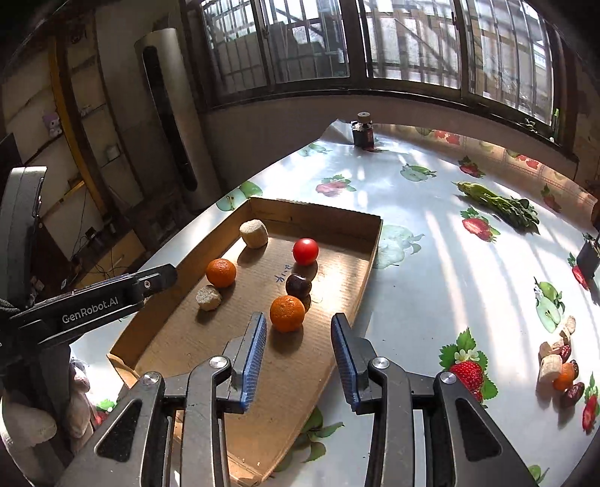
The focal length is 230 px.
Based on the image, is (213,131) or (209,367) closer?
(209,367)

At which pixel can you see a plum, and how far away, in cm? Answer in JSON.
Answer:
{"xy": [298, 286], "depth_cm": 22.5}

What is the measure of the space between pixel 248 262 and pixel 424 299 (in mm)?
212

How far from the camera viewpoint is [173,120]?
1295mm

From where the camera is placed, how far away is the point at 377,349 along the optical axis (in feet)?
0.61

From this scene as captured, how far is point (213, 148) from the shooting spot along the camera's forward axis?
5.816 ft

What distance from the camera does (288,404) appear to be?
0.531 feet

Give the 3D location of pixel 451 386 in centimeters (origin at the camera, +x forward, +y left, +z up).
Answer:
(5.8, -5.5, -4.5)

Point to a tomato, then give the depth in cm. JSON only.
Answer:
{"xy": [305, 251], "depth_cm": 25.3}

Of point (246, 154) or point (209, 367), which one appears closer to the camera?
point (209, 367)

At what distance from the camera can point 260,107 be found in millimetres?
1310

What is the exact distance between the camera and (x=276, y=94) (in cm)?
122.6

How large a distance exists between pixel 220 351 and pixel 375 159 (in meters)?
0.50

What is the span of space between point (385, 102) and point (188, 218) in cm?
143.1

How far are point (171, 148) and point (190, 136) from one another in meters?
0.18

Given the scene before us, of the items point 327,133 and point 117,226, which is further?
point 117,226

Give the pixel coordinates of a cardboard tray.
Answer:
(369, 259)

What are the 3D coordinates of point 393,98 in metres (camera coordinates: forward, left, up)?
(0.886, -0.493, 0.818)

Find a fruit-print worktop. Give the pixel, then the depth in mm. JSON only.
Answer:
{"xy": [431, 262], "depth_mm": 245}

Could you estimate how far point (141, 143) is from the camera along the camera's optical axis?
1.33 meters

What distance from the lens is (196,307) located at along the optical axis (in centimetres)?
24.6
